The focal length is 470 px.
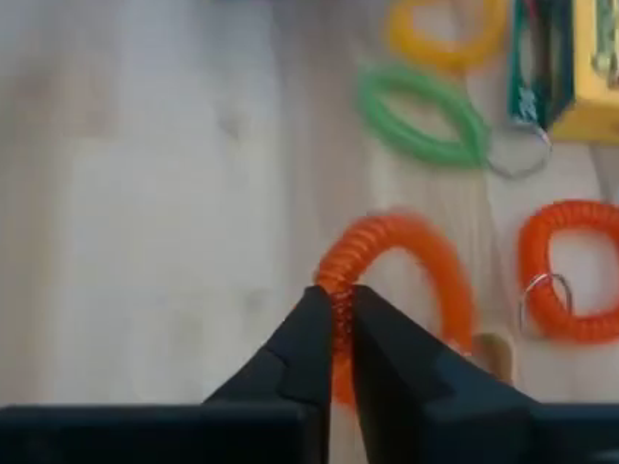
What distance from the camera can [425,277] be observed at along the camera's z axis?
190mm

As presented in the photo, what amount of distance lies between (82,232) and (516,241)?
0.600ft

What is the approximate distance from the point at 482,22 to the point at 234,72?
12.1 centimetres

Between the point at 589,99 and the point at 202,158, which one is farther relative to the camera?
the point at 202,158

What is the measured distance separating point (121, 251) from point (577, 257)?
18.7 centimetres

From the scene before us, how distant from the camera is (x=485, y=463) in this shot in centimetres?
4.4

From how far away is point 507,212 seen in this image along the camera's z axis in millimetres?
198

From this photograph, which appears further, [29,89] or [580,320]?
[29,89]

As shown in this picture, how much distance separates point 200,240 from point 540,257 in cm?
13.8

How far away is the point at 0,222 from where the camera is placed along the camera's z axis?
0.205 metres

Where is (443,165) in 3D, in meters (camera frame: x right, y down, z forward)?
(0.057, -0.029, 0.205)

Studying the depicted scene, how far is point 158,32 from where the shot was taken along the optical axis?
23.2 cm

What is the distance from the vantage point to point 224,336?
187mm

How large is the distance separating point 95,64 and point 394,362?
22.1 cm

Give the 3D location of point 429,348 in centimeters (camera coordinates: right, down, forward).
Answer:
(1.9, 1.8, 7.5)

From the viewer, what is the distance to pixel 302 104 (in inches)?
8.52

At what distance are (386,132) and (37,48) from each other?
0.588 ft

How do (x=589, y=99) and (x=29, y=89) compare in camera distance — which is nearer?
(x=589, y=99)

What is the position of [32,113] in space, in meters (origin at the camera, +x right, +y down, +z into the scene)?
(-0.132, -0.057, 0.221)

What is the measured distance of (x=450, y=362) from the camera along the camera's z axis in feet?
0.230

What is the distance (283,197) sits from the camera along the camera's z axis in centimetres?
20.3
